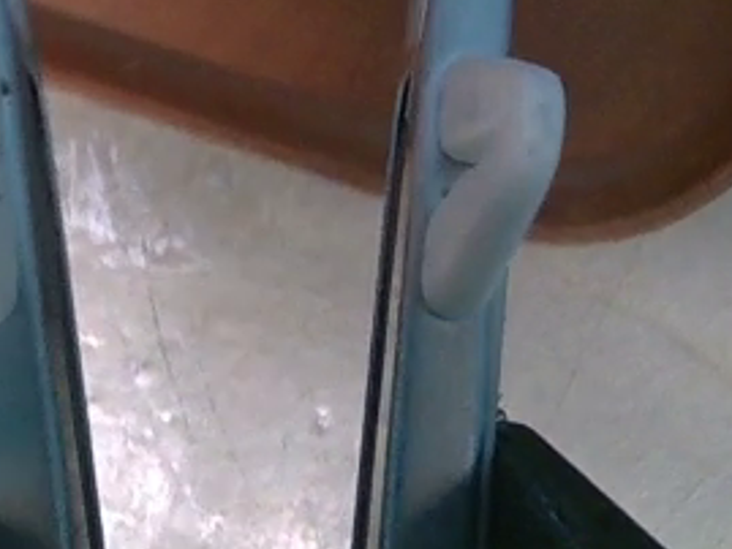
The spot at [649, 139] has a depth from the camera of 166 mm.
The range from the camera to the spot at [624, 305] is 176 mm.
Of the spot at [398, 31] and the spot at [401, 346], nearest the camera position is the spot at [401, 346].
